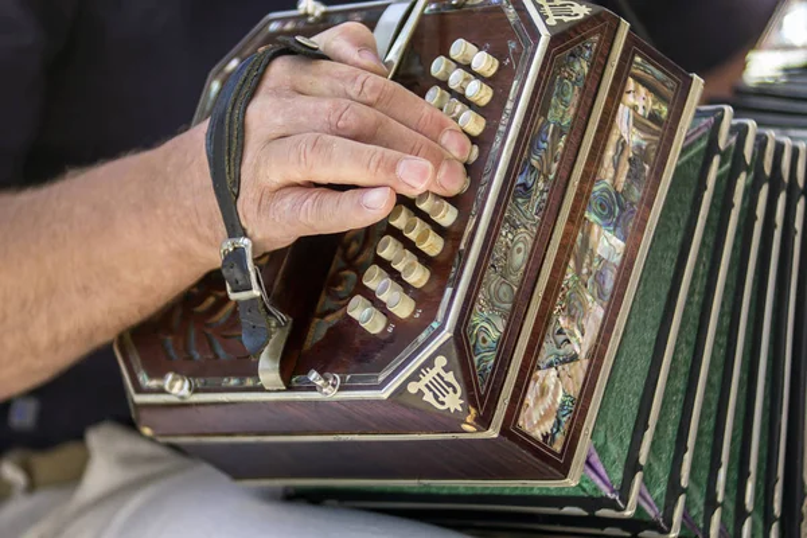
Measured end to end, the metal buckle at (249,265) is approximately 3 centimeters.
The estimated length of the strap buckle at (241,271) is 3 centimeters.
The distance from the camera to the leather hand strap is 61 centimeters.
